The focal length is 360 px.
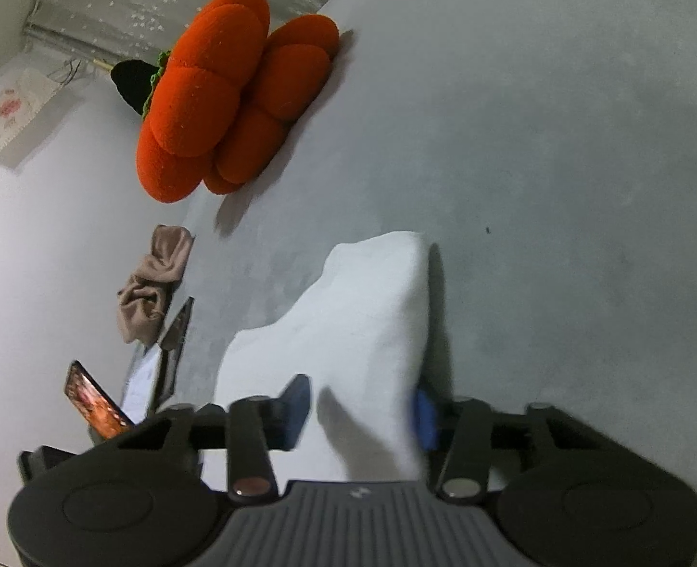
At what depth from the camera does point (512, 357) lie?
0.397ft

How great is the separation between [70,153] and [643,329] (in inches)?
97.85

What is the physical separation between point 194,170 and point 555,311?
50.8 centimetres

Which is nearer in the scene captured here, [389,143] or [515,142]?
[515,142]

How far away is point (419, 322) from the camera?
14.5 cm

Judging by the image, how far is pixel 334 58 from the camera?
51.8cm

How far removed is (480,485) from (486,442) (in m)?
0.018

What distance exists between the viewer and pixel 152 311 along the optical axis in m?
0.756

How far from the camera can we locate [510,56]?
0.598ft

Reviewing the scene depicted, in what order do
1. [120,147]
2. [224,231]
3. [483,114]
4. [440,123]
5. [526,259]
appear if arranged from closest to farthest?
[526,259]
[483,114]
[440,123]
[224,231]
[120,147]

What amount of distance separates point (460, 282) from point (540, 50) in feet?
0.522

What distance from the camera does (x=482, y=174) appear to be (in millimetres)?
169

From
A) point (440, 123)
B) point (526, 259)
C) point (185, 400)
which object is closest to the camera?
point (526, 259)

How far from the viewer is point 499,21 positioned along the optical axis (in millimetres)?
206

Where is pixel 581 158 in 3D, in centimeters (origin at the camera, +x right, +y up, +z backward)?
(10.0, 5.5, -12.3)

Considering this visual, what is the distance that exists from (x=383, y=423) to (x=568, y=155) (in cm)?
13.9

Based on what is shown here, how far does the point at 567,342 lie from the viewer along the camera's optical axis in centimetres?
10.6

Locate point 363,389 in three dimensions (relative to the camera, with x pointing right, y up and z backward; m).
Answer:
(0.006, -0.043, -0.142)

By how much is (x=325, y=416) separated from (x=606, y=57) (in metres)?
0.232

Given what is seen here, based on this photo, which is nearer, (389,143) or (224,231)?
(389,143)

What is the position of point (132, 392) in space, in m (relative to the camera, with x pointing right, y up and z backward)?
(-0.476, -0.233, -0.654)

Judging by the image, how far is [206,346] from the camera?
428 millimetres
